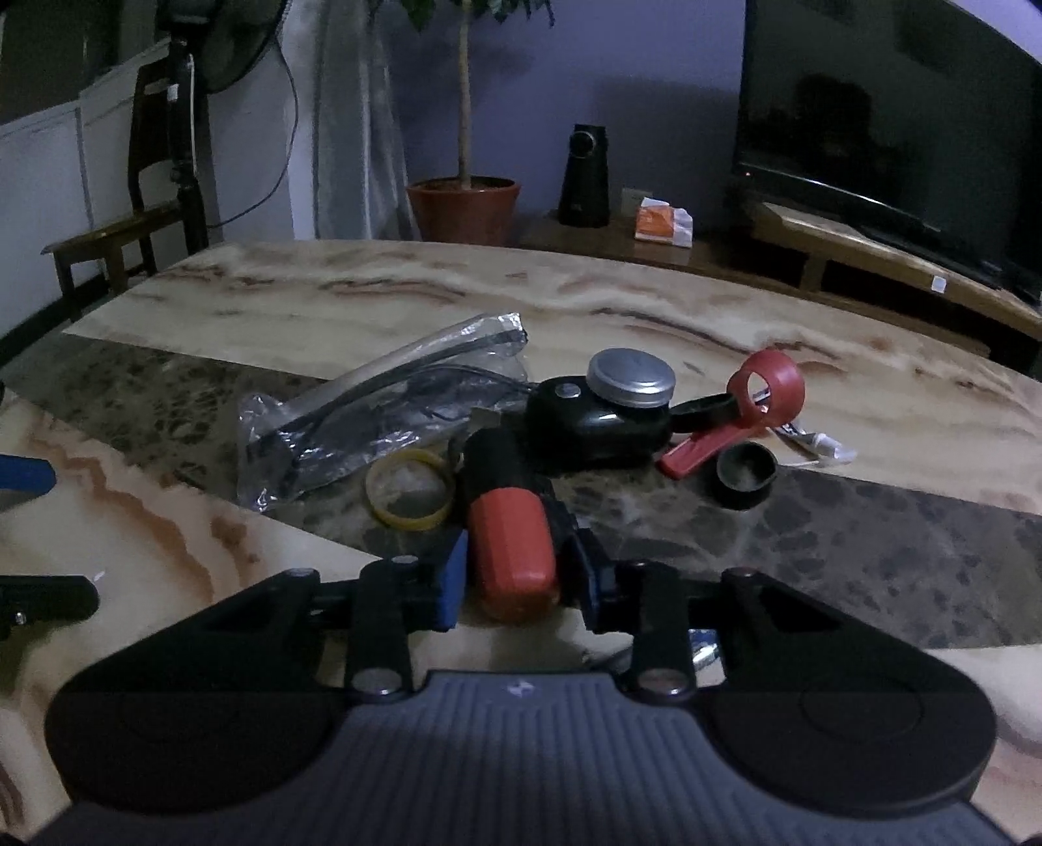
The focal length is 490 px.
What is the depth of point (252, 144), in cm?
91.1
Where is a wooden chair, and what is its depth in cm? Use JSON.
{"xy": [137, 215], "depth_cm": 93.1}
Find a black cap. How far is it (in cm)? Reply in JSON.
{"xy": [747, 474], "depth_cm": 20.3}
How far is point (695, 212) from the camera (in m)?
1.19
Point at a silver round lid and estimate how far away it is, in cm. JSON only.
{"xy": [629, 381], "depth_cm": 19.8}
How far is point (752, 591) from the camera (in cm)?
7.8
